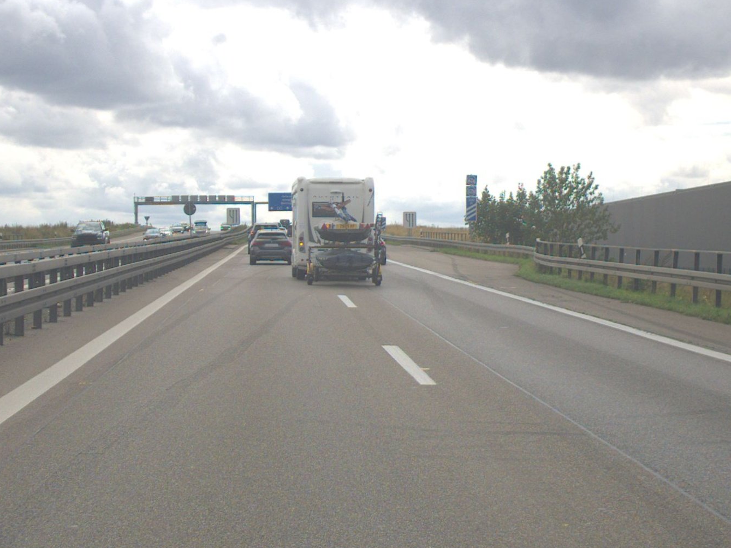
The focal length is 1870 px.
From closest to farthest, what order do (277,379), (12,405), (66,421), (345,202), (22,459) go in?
(22,459) → (66,421) → (12,405) → (277,379) → (345,202)

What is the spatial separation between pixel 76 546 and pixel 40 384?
8875mm

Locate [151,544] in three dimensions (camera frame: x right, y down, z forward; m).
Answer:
(-1.03, 1.29, 8.96)

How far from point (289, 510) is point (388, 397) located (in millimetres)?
6737

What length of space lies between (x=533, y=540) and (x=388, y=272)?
38411 millimetres

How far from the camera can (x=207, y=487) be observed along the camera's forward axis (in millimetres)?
10970

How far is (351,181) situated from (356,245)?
375 cm

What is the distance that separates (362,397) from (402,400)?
1.53ft

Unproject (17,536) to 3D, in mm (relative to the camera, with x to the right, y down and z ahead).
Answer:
(-1701, 1276, 9099)

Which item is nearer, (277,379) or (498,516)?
(498,516)

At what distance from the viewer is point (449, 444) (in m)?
13.2

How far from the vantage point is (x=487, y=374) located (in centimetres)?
1935

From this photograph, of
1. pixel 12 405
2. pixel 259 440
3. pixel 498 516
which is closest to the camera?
pixel 498 516

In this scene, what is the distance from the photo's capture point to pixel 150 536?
916 cm

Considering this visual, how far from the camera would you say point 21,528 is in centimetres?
940

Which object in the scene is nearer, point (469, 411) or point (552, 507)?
point (552, 507)

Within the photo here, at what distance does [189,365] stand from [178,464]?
27.0 ft

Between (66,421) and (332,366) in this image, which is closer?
(66,421)

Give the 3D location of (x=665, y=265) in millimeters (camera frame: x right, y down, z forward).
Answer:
(6741, -192, 42367)

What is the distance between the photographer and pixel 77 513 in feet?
32.5

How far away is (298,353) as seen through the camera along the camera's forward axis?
2223 cm

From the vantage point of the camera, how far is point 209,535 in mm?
9267

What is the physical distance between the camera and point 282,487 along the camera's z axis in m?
11.0
